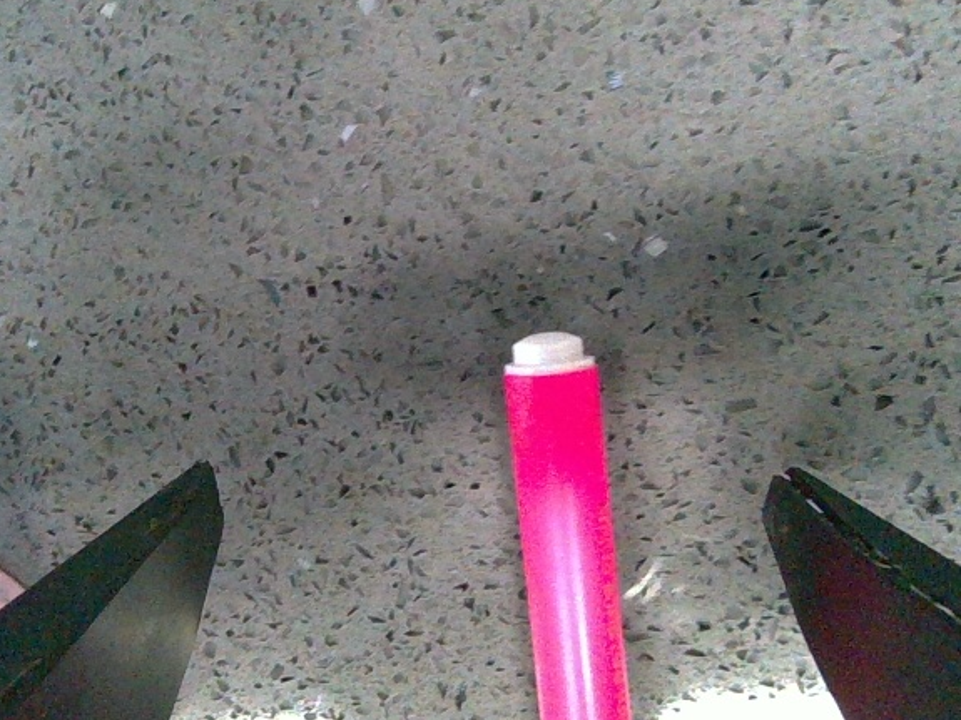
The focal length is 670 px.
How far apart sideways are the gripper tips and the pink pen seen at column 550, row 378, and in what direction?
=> right by 1.2 cm
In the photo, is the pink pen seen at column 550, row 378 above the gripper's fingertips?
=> yes
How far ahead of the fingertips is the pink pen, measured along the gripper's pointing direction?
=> about 1.3 cm
